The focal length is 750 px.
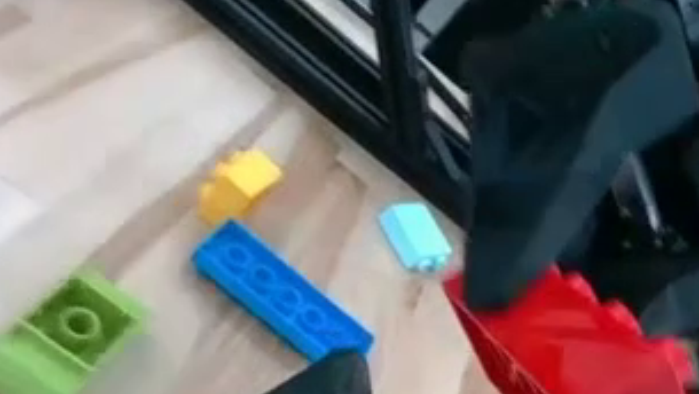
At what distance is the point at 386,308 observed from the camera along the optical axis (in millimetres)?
429

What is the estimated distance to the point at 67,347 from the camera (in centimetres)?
29.0

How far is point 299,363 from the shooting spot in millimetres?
368

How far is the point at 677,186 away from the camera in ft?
0.676

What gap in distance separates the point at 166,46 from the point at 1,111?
0.122 m

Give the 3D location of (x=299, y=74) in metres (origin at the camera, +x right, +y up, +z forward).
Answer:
(-0.030, 0.080, 0.512)

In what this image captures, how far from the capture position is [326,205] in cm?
46.1

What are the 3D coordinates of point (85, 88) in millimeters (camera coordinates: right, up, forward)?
(-131, 54, 410)

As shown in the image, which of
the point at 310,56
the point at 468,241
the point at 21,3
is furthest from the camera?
the point at 310,56

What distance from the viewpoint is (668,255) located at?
199mm

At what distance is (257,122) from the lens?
1.557 ft

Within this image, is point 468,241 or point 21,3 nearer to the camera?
point 468,241

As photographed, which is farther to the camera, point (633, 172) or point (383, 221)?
point (383, 221)

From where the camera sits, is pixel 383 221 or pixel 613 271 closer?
pixel 613 271

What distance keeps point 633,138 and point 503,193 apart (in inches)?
1.37

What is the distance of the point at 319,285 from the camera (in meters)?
0.411

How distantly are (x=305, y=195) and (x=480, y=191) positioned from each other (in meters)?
0.289

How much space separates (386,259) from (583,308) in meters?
0.325

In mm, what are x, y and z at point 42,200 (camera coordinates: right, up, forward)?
(-131, -3, 350)

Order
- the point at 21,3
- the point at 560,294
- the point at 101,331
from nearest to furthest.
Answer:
the point at 560,294, the point at 101,331, the point at 21,3

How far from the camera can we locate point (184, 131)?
430 mm

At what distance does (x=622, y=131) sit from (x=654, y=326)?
0.171 feet

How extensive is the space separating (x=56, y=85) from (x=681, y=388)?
358 mm
